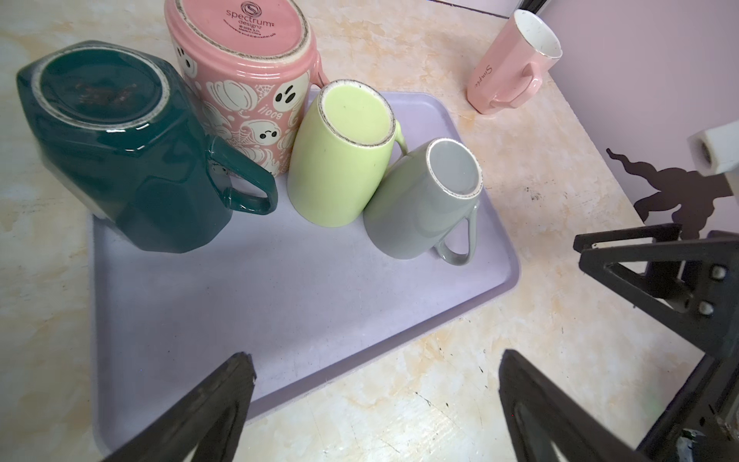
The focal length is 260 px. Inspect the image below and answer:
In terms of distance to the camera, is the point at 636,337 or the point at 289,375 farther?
the point at 636,337

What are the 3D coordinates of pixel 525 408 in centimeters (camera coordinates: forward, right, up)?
(7.7, 4.6, -5.3)

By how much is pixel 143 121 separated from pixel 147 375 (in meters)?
0.15

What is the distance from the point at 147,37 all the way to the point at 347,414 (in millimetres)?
378

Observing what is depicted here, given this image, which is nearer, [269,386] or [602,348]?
[269,386]

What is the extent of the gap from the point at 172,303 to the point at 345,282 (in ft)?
0.43

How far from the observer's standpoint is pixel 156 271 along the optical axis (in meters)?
0.19

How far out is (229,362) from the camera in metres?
0.09

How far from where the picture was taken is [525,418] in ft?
0.26

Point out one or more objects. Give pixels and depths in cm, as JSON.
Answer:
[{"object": "dark green mug", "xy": [120, 159], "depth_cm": 11.6}, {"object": "light green mug", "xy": [340, 159], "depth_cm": 17.5}, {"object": "grey mug", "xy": [424, 200], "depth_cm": 19.5}, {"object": "pink ghost-print mug", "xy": [244, 80], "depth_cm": 14.9}, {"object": "upright pale pink mug", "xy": [511, 67], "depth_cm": 34.6}, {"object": "lilac tray", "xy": [279, 303], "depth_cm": 21.1}]

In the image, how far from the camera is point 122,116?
0.376 ft

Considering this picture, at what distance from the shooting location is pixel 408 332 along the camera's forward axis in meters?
0.24

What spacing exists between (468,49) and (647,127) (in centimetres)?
38.8

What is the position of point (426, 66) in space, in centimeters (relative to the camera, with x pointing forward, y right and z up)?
(41.6, 8.6, 23.4)

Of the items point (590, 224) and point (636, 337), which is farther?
point (590, 224)

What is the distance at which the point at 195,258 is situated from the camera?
0.659ft

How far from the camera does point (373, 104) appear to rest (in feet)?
0.61

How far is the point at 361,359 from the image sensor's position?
216 millimetres
